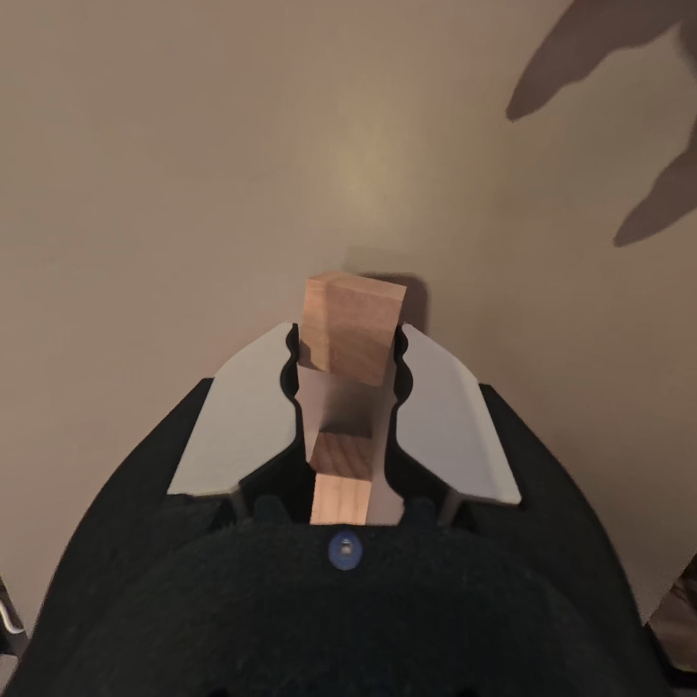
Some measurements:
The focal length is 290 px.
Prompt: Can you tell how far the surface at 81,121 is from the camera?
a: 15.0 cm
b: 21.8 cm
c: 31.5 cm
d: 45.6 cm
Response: a

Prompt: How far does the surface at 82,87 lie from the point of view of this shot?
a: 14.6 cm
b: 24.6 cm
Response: a

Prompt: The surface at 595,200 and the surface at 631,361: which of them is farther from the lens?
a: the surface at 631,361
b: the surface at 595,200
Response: a

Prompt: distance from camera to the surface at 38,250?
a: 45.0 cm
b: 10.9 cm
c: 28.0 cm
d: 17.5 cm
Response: d

